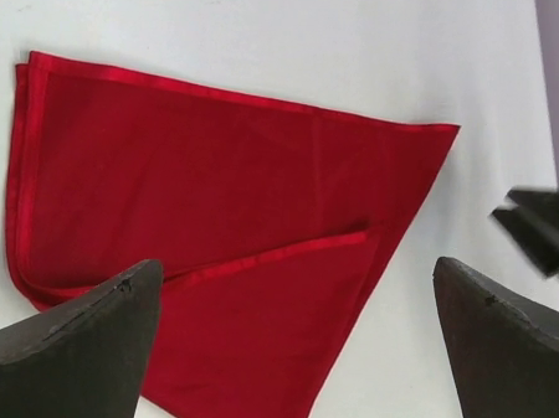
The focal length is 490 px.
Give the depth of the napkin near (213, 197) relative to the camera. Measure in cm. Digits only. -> 36.1
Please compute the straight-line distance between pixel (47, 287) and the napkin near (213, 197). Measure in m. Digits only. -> 0.127
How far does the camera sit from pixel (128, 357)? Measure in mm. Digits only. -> 121
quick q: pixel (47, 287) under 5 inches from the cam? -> no
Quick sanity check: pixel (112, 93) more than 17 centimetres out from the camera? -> yes
